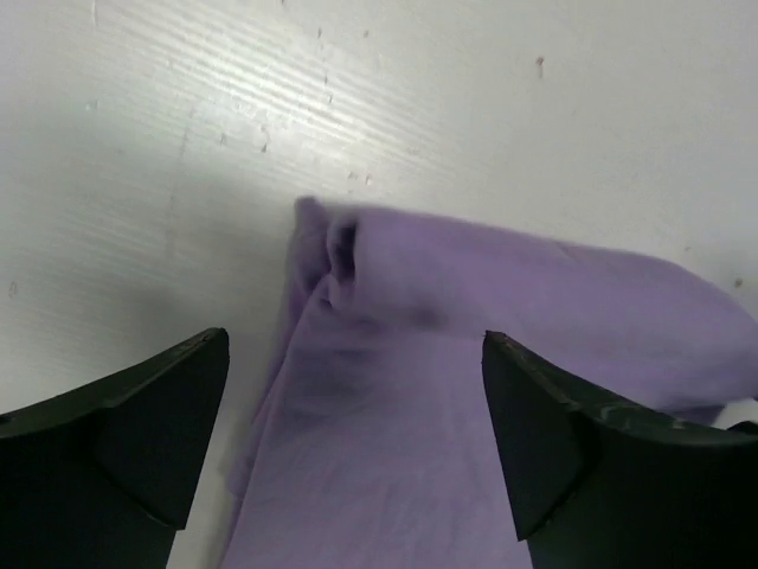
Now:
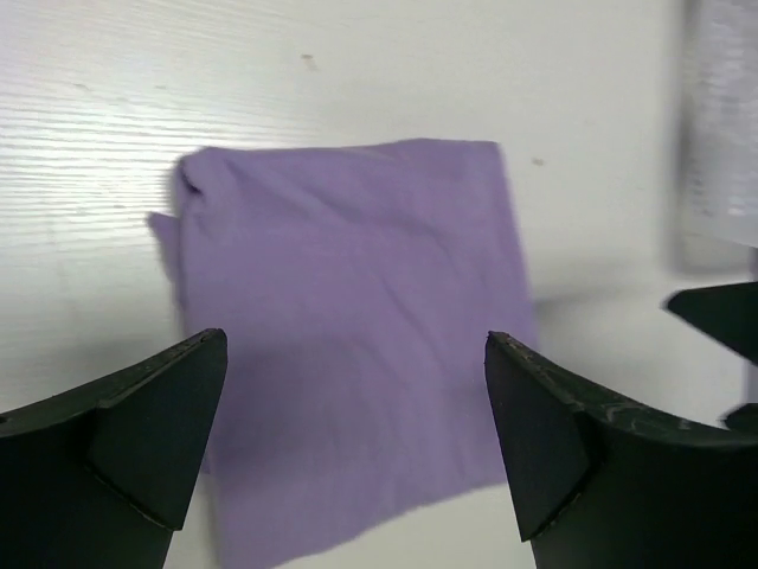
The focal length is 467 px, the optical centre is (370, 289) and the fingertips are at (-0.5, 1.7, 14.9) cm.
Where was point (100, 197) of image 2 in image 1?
[248, 131]
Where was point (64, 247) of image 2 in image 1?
[189, 172]
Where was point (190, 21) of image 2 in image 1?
out of view
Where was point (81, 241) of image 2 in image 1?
[208, 172]
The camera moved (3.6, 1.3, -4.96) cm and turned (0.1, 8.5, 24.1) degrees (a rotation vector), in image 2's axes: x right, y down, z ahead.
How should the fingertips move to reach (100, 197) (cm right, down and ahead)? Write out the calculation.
In image 1: (248, 131)
Lens distortion: small, but the point shifts too little to triangulate reliably
Depth ≈ 23.7 cm
Right of the camera ≈ -13.9 cm
Down from the camera ≈ -4.7 cm
From the fingertips = (right, down, depth) − fingertips = (-13.9, -4.7, 23.7) − (-0.5, 1.7, 14.9) = (-13.4, -6.4, 8.8) cm
Would the fingertips close on that exact spot? no
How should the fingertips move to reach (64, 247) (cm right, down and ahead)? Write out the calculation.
In image 1: (189, 172)
Lens distortion: small
With the camera's turn undone = (189, 172) rotated by (-0.1, -8.5, -24.1) degrees = (70, 269)
Disparity in y = 269 − 247 = 22 px
Pixels from centre = 269 − 289 = -20 px
Depth = (focal length × move down − pixels from centre × move ahead) ÷ disparity = (467 × 1.3 − (-20) × (-4.96)) ÷ 22 = (607.1 − 99.2) ÷ 22 = 507.9 ÷ 22 = 23.1 cm
Right of the camera ≈ -15.3 cm
Down from the camera ≈ -2.1 cm
From the fingertips = (right, down, depth) − fingertips = (-15.3, -2.1, 23.1) − (-0.5, 1.7, 14.9) = (-14.8, -3.8, 8.2) cm
Would the fingertips close on that exact spot? no
